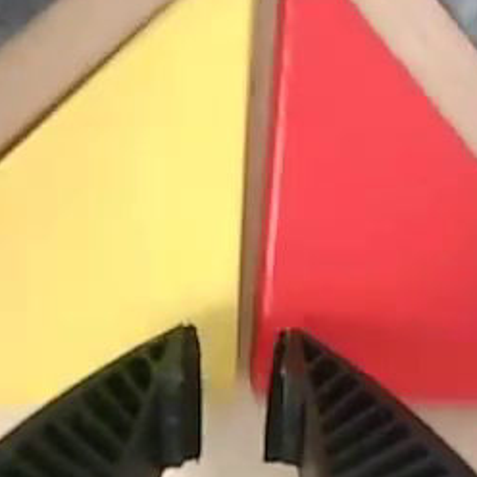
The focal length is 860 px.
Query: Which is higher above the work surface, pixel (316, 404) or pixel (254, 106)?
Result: pixel (316, 404)
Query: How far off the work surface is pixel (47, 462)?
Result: 4.1 cm
